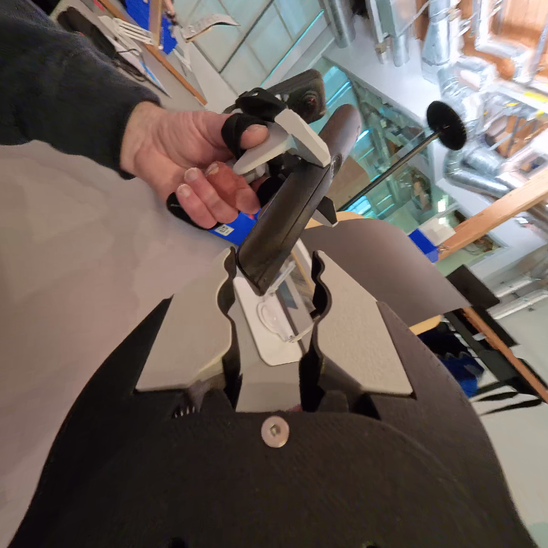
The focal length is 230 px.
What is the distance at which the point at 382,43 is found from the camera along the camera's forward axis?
3.281 meters

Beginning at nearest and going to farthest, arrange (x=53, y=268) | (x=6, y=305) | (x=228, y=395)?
(x=6, y=305) < (x=53, y=268) < (x=228, y=395)

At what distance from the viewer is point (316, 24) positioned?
4.194m

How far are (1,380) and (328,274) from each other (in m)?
0.278

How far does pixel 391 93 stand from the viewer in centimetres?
333.3

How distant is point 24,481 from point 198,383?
0.756ft

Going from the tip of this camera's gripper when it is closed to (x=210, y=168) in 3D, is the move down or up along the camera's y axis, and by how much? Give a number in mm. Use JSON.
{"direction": "up", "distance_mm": 79}

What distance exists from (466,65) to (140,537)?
390.7 cm

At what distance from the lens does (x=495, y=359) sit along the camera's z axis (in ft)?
4.278

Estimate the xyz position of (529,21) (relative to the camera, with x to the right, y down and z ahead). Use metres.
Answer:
(2.595, -2.566, 2.337)

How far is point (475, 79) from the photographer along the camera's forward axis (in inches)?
100.01

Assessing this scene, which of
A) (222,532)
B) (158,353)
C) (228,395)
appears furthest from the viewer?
(228,395)

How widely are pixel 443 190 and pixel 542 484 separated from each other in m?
4.144

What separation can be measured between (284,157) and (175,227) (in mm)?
349

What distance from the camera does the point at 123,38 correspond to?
110.5 cm

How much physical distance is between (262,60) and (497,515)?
19.659 ft

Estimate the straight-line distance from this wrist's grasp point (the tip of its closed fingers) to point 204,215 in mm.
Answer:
103

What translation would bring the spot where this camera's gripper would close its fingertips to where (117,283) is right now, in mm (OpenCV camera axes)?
(-218, 29, 167)

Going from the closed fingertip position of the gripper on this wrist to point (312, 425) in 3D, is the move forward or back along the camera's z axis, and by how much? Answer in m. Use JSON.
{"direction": "back", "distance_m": 0.102}

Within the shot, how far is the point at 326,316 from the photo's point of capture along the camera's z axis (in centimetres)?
8.5

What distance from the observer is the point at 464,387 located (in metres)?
1.523

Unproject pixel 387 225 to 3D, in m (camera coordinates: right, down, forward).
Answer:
(0.315, -0.135, 0.636)

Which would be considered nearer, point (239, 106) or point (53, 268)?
point (239, 106)

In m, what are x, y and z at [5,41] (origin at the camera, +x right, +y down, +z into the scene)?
(-0.195, -0.169, 0.167)

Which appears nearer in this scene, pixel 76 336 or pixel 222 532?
pixel 222 532

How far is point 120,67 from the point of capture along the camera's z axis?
841 mm

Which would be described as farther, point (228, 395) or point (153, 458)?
point (228, 395)
